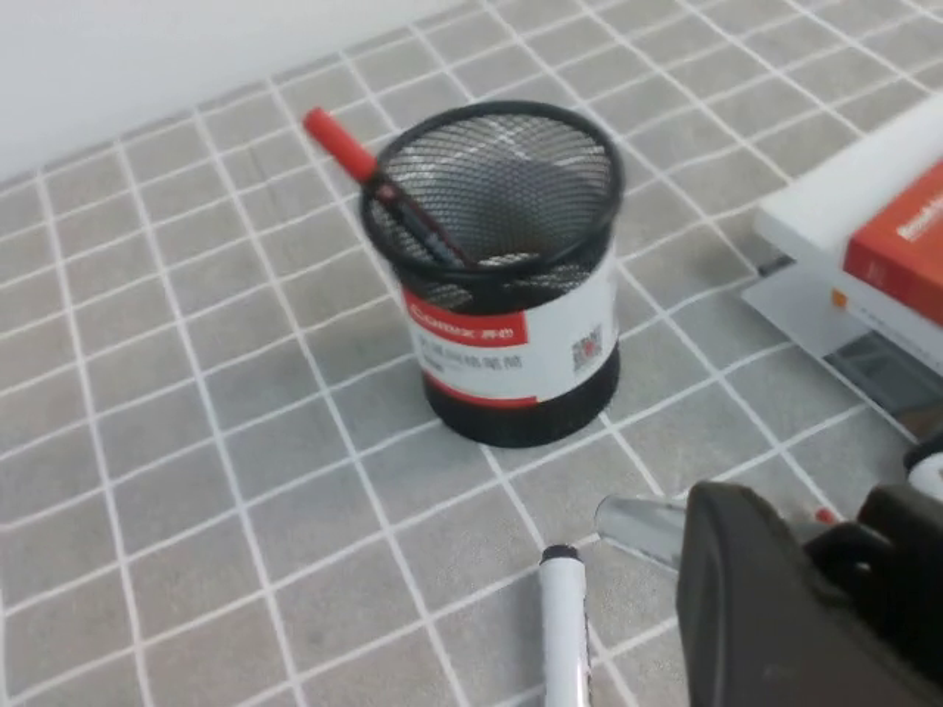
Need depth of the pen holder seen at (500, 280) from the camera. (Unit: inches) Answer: 11.2 inches
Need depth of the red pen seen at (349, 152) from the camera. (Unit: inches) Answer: 11.5 inches
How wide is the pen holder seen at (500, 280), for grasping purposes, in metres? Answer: 0.075 metres
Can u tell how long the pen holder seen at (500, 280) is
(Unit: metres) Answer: 0.130 metres
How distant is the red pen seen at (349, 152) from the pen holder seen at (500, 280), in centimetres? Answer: 6.5 centimetres
